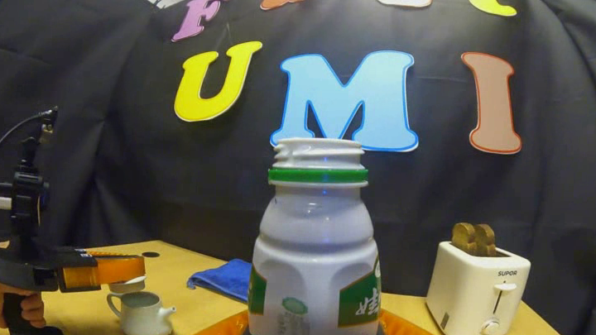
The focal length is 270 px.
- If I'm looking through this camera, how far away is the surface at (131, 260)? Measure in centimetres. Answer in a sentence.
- The surface at (131, 260) is at a depth of 27.4 cm.
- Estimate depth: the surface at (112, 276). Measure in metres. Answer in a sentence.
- The surface at (112, 276) lies at roughly 0.241 m from the camera.
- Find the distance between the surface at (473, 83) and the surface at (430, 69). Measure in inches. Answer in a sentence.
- A straight line from the surface at (473, 83) to the surface at (430, 69) would be 4.5 in long.
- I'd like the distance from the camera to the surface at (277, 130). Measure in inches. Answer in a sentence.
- The range from the camera to the surface at (277, 130) is 25.8 in.
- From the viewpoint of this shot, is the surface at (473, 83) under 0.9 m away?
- yes
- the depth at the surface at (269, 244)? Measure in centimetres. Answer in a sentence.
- The camera is separated from the surface at (269, 244) by 8.8 cm.
